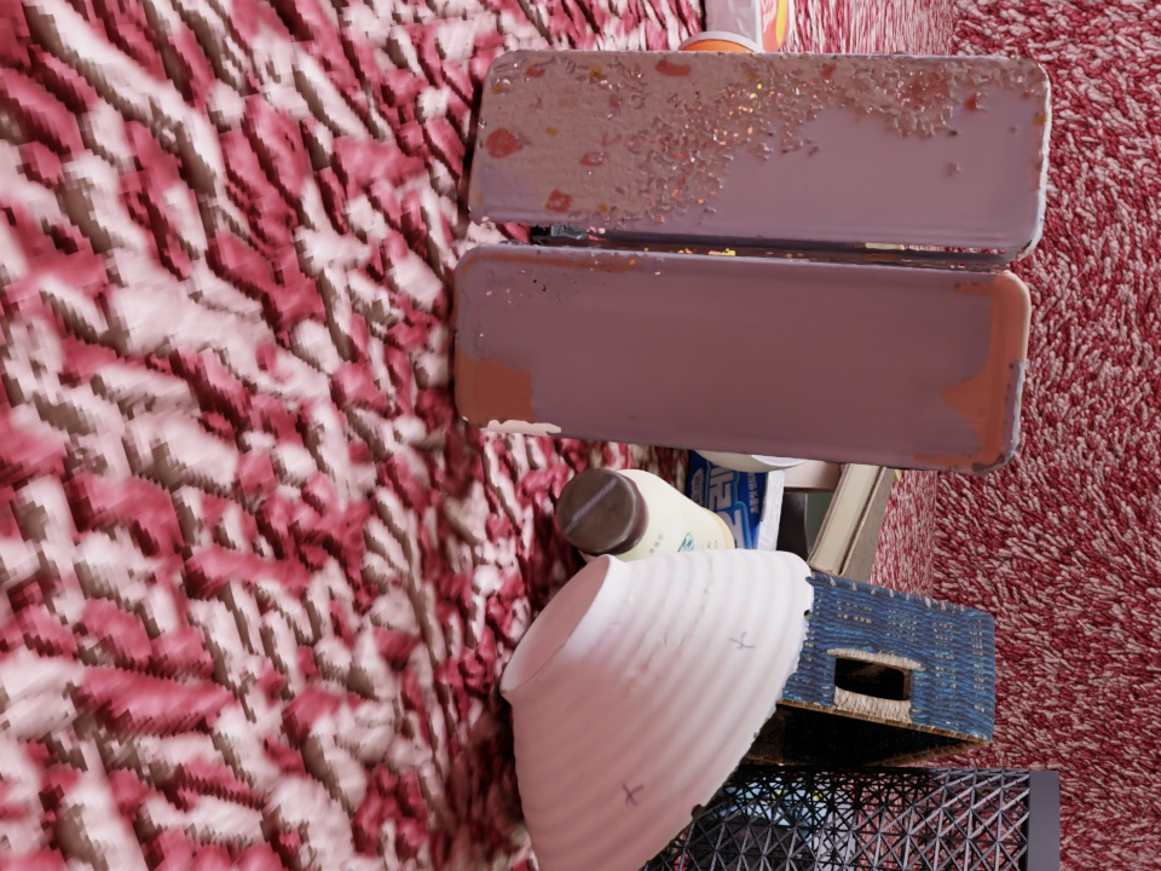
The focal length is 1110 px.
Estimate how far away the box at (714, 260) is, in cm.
41.6
